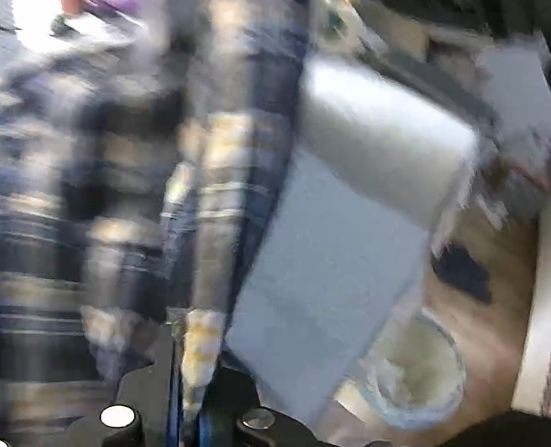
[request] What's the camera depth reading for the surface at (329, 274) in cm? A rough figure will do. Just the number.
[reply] 21
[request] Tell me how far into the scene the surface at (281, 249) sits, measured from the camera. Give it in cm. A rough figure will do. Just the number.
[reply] 22
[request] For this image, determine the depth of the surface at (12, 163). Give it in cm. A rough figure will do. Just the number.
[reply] 23
